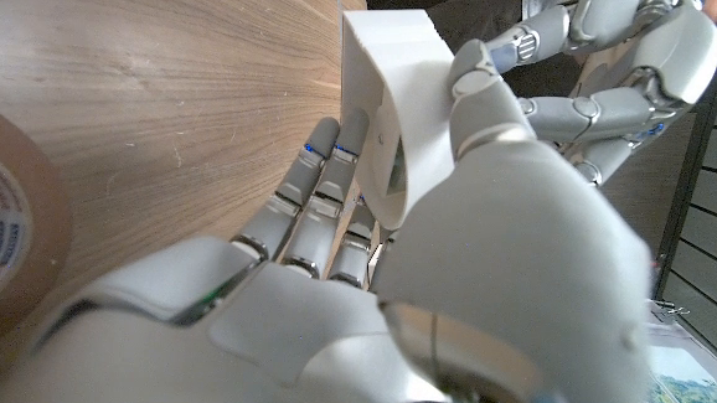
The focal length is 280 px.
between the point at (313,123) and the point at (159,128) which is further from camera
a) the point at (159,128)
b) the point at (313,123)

b

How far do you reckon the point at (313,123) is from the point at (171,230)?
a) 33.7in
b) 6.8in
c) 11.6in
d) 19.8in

c

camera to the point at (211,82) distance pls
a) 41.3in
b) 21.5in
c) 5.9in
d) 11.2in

d

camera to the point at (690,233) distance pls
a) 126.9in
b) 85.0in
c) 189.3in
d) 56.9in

b

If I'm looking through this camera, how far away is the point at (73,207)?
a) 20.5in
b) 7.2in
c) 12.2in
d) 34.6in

b

